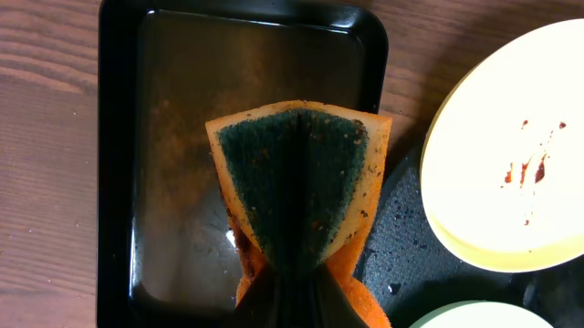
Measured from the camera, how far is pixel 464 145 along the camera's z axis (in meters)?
0.22

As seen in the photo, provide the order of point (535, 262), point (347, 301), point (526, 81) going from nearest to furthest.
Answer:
point (347, 301)
point (526, 81)
point (535, 262)

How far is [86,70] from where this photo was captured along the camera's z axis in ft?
0.76

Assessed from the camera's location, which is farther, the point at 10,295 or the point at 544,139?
the point at 10,295

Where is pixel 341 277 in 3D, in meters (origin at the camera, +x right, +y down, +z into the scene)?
(0.013, 0.033, 0.085)

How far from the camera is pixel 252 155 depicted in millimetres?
77

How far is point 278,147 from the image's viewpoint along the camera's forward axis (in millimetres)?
77

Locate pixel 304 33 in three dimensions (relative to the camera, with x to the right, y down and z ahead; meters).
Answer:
(0.007, -0.099, 0.223)

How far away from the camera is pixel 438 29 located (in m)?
0.23

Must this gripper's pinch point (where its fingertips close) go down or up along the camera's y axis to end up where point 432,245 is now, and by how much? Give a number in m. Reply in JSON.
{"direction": "down", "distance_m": 0.036}

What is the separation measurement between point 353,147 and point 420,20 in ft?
0.65

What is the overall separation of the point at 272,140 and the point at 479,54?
228 mm

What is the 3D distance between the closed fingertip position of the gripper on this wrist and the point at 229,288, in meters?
0.19

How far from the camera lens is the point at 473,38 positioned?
0.745 feet

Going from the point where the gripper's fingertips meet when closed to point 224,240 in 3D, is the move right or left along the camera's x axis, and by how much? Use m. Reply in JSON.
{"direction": "left", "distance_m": 0.058}

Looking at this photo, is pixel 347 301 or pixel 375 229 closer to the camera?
pixel 347 301

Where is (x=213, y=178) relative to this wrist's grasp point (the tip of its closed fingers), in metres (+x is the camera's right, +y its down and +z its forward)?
(-0.065, -0.023, 0.145)

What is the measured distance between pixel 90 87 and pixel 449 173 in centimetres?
28.7

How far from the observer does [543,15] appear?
0.736ft

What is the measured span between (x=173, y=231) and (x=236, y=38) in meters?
0.17

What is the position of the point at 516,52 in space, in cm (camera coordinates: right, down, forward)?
(14.8, -7.5, 19.6)

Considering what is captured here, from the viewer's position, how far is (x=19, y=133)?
0.24 metres

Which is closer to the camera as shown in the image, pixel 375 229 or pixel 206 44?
pixel 206 44

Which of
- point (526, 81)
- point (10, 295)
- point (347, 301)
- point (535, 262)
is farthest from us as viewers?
point (10, 295)

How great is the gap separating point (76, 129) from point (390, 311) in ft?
1.01

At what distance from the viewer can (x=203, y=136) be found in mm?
235

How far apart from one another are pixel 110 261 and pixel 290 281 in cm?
21.2
